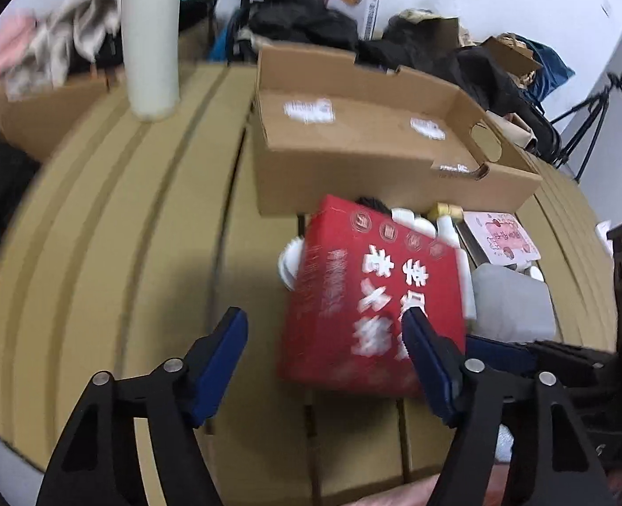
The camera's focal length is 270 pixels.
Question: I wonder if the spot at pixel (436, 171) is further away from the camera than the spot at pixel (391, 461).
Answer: yes

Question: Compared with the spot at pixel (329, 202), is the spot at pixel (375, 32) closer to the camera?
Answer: no

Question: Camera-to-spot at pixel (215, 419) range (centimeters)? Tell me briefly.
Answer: 12.7 centimeters from the camera.

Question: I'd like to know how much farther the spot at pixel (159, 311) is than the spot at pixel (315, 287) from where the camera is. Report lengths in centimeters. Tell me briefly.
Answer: 2.2 centimeters behind.

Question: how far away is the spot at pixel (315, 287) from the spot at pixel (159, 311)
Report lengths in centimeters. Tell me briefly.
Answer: roughly 10.3 centimeters

